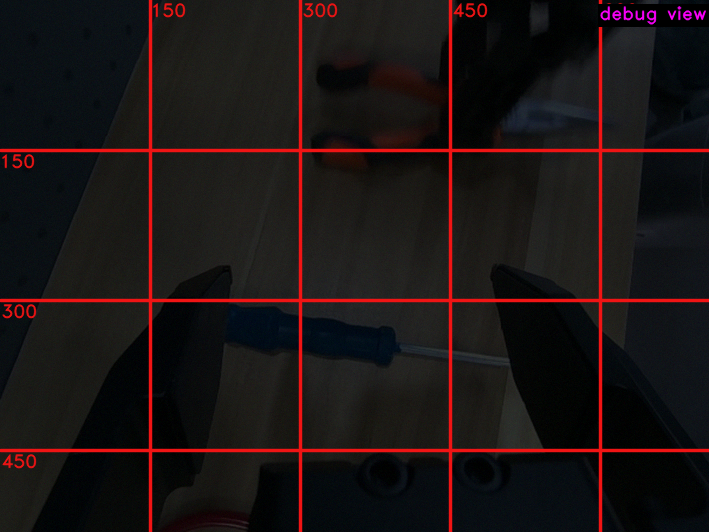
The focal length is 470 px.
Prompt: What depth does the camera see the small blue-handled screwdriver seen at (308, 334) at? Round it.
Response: Around 23 cm

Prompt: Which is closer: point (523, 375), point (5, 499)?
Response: Point (523, 375)

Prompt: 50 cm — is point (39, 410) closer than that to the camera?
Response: Yes

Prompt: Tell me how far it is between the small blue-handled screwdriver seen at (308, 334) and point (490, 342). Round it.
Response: Around 9 cm

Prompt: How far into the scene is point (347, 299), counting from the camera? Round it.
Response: Around 24 cm

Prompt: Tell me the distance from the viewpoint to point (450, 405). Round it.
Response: Around 23 cm

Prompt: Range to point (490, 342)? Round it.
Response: Around 23 cm

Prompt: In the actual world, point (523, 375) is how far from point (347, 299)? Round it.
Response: Around 14 cm

